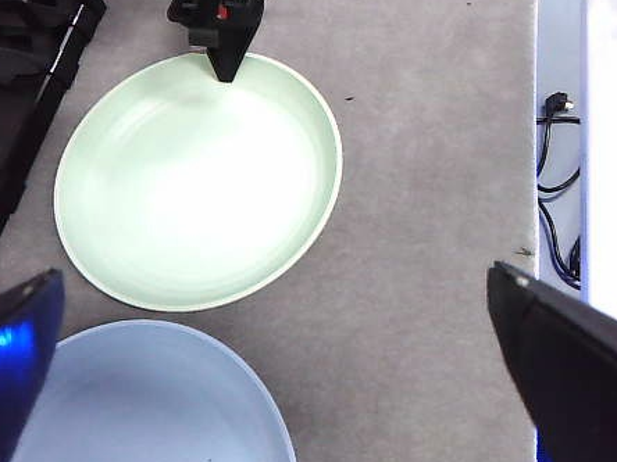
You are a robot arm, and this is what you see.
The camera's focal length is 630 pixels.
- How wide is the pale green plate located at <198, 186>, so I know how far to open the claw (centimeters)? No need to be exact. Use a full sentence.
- The physical width of the pale green plate located at <198, 186> comes out to 20 cm.
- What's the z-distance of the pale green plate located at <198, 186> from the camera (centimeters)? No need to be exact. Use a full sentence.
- Along the camera's viewing axis, the pale green plate located at <198, 186> is 45 cm out.
